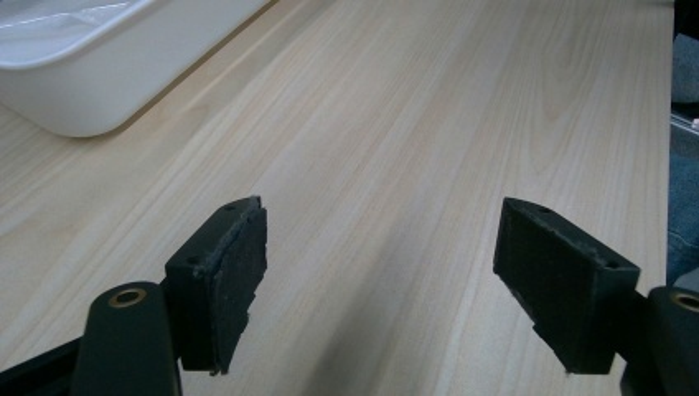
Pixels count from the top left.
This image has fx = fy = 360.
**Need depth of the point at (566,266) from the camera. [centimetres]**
Around 7.1 cm

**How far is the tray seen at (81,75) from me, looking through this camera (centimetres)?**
Around 13.9 cm

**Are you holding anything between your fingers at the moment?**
No, my gripper is open and there is nothing between its fingers.

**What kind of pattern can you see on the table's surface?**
The table has a streaky, light wood-grain pattern.

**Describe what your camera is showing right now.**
Two black gripper fingers are open over a pale wooden table, with part of a white plastic container at the upper left and a bit of blue denim-like fabric at the right edge.

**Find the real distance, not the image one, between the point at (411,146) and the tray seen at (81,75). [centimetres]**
Around 14.7 cm

